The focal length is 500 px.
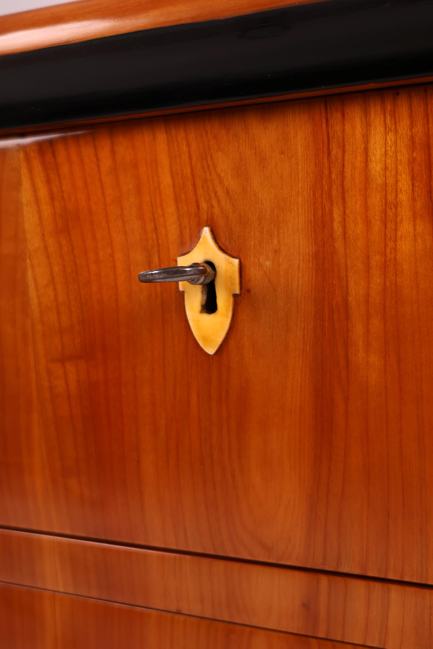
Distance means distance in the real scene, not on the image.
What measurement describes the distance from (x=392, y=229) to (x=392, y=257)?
13 mm

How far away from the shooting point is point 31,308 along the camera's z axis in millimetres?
295

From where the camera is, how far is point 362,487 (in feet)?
0.79

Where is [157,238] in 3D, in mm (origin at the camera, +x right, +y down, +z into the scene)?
(-32, -46, 265)

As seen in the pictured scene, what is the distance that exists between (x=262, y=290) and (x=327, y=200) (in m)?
0.05

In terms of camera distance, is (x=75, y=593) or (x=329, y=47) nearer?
(x=329, y=47)

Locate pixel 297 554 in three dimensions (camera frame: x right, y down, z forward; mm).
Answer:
(42, 119, 256)

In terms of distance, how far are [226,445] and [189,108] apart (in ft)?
0.56

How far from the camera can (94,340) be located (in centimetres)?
28

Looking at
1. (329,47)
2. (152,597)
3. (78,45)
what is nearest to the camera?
(329,47)

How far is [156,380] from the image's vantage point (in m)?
0.27

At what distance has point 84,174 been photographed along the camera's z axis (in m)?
0.28

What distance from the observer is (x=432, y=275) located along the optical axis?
23 cm

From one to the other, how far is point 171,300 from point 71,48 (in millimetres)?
131

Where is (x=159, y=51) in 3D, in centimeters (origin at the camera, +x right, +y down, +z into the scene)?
(-3, -12, 22)

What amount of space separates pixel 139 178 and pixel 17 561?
249 mm

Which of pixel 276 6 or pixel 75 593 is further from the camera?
pixel 75 593

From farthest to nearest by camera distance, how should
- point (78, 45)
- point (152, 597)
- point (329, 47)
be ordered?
point (152, 597) > point (78, 45) > point (329, 47)

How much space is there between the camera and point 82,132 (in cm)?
27

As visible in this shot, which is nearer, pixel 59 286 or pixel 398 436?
pixel 398 436

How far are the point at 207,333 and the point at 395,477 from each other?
115 mm

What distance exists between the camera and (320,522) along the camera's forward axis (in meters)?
0.25

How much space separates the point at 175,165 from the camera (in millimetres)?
257
